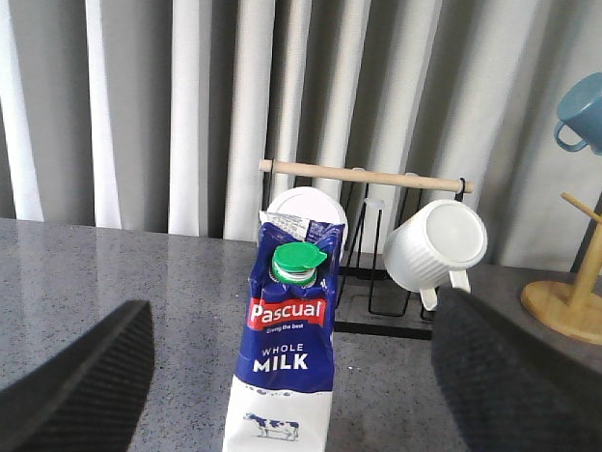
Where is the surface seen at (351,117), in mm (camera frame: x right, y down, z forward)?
(70, -150, 649)

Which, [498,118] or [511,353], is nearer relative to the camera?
[511,353]

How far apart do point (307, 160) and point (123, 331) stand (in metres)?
0.62

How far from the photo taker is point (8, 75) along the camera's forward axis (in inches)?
23.82

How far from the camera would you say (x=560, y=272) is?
756mm

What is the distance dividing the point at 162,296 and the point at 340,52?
37.9cm

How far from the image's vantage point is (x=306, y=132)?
680 mm

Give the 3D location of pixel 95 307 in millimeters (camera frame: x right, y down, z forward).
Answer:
(-230, 91, 540)

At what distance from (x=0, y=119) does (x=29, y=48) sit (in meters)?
0.13

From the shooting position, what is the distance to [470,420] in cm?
9.3

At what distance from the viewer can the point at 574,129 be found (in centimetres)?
54.8

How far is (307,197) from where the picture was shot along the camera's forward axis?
18.99 inches

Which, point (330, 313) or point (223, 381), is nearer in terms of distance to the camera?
point (330, 313)

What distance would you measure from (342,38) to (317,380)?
0.45 meters

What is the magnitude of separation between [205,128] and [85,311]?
0.28m

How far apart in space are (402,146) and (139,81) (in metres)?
0.37

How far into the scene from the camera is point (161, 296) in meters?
0.57

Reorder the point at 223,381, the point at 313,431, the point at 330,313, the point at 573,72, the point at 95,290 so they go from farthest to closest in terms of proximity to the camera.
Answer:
the point at 573,72 → the point at 95,290 → the point at 223,381 → the point at 313,431 → the point at 330,313

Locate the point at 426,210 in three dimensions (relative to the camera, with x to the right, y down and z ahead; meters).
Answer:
(0.129, -0.016, 0.484)

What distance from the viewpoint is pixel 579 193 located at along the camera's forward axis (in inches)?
27.72

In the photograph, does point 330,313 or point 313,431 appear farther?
point 313,431

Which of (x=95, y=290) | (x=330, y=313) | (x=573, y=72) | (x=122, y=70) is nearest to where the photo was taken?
(x=330, y=313)

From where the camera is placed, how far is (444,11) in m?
0.60
